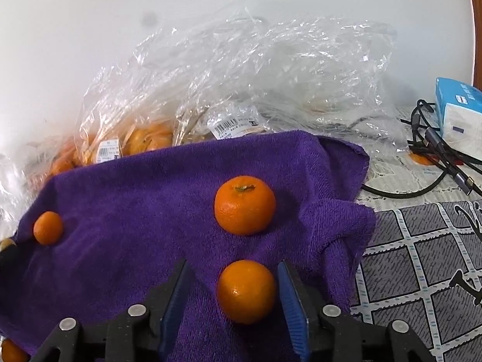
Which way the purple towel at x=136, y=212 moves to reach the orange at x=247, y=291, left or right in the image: right.
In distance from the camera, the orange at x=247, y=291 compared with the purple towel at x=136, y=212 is closer.
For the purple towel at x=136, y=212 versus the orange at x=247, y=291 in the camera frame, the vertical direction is up.
